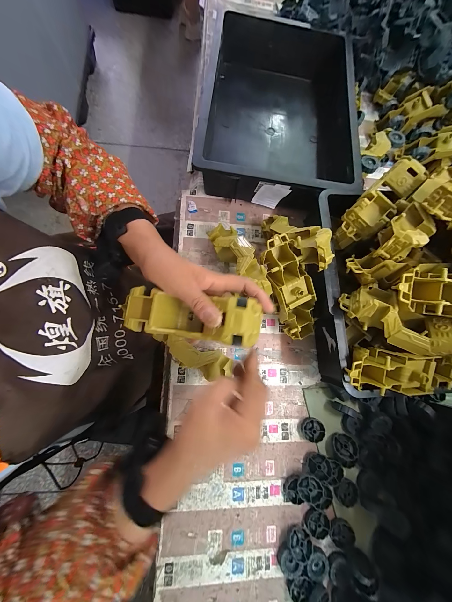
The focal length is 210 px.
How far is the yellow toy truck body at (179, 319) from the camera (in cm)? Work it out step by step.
Edges: (123, 307), (261, 324)
Physical size ≈ 16.8 cm
Size in pixels = sqrt((261 - 123)^2 + (324 - 307)^2) = 139 px
Depth = focal length * physical size / size in pixels = 210 * 16.8 / 139 = 25.4 cm
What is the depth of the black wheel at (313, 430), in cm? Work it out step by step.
Edges: (312, 417), (312, 443)
Physical size ≈ 4.6 cm
Size in pixels = 443 - 417 = 26 px
Depth = focal length * physical size / size in pixels = 210 * 4.6 / 26 = 37.2 cm
